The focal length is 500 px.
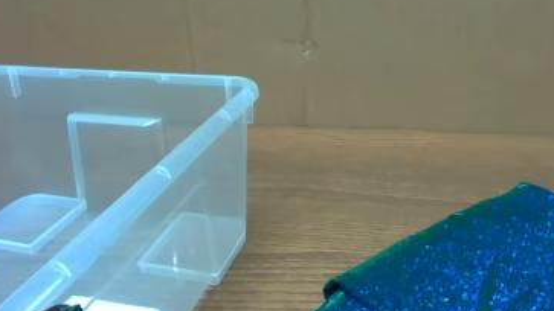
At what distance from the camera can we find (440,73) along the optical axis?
591 mm

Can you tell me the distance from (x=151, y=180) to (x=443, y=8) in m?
0.438

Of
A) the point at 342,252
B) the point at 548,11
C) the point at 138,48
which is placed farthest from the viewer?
the point at 138,48

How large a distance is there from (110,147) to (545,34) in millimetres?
487

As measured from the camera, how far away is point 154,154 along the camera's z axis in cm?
44.5

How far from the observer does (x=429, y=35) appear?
57.7cm

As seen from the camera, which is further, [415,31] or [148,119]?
[415,31]

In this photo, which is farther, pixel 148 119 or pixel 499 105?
pixel 499 105

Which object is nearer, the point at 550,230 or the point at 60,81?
the point at 550,230

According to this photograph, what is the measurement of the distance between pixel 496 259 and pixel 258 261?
18.5 cm

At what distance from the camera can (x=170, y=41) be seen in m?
0.652

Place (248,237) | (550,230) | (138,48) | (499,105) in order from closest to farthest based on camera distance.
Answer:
1. (550,230)
2. (248,237)
3. (499,105)
4. (138,48)

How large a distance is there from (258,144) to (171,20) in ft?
0.640

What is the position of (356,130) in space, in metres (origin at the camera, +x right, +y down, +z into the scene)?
(0.103, -0.032, 0.632)

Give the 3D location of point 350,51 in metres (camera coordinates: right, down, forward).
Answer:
(0.092, -0.129, 0.606)

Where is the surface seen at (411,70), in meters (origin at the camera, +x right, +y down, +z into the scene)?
(0.167, -0.104, 0.599)

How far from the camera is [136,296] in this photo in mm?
279

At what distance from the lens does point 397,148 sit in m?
0.574

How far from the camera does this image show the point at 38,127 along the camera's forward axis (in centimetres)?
48.0

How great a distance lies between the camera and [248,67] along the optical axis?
2.112ft

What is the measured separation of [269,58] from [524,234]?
1.279 feet

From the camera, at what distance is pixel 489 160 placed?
536 millimetres

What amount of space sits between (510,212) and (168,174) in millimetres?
258
